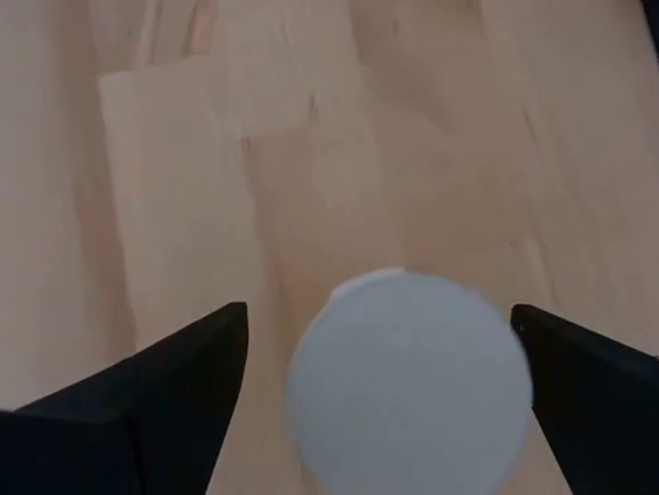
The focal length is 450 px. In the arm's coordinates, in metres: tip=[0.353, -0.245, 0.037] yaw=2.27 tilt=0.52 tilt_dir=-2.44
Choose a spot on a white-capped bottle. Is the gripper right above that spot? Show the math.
White-capped bottle: pixel (409, 378)
Where the gripper would land: (388, 329)
Gap right in the image: about 0.002 m
Gap up in the image: about -0.008 m
Image right, in the arm's axes = (cos(yaw), sin(yaw)) = (cos(2.27), sin(2.27)) = (-0.644, 0.765)
Image up, in the arm's axes = (-sin(yaw), cos(yaw)) = (-0.765, -0.644)
Move = gap right * image right + gap up * image up = 0.002 * (-0.644, 0.765) + (-0.008) * (-0.765, -0.644) = (0.005, 0.007) m
New position = tip + move = (0.353, -0.245) + (0.005, 0.007) = (0.358, -0.238) m
Length of the move = sqrt(0.005^2 + 0.007^2) = 0.009 m
Lined up (within 0.02 m)? 0.009 < 0.02, so yes
